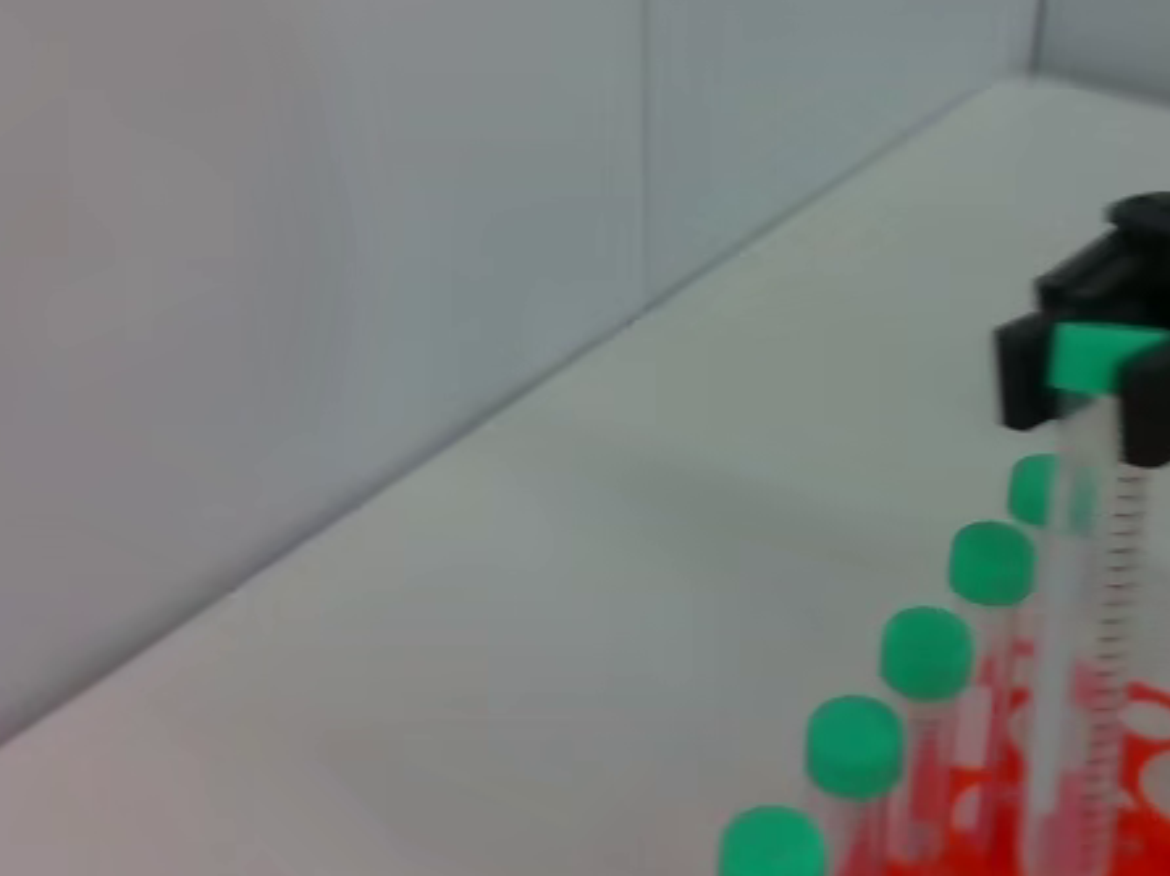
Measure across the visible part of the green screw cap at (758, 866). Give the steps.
Actual size ≈ 2.0 cm
Edge pixels: (720, 866), (825, 866)
Size in pixels = 825 − 720 = 105 px
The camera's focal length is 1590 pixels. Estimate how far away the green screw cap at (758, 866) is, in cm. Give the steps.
Distance from the camera = focal length × actual size / size in pixels = 1590 × 2.0 / 105 = 30.3 cm
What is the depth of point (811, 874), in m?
0.307
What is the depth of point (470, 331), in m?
0.621
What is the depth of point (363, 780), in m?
0.480
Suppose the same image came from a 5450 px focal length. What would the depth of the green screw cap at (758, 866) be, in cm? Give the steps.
Distance from the camera = focal length × actual size / size in pixels = 5450 × 2.0 / 105 = 103.8 cm
